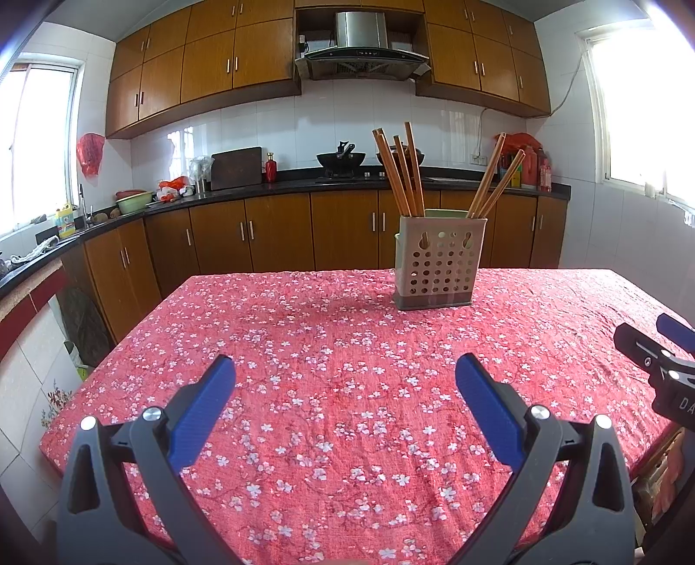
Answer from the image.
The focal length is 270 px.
Next, the distance between the spot at (364, 92) and the spot at (145, 372). Measure in feet.

6.8 ft

What's the distance to the spot at (364, 92) from the camera position? Measure in feet.

5.3 ft

Taking depth into account, what's the distance between the spot at (249, 147) and the spot at (440, 238)? Measure in feet.

6.0 ft

dist the spot at (328, 507) to the spot at (147, 209)? Measure in feet.

6.3 ft

I need to know: is the spot at (292, 261) over 6.9 ft from the camera? Return a boolean.

false

Give me the range from the camera to the spot at (440, 238). Measure in feet.

1.1 ft

Tell me how far into the scene the spot at (147, 209) sits, measured from the camera. Measure in feet.

4.5 ft

For this image, determine the depth of the spot at (145, 372). Measure in feet.

0.8 ft

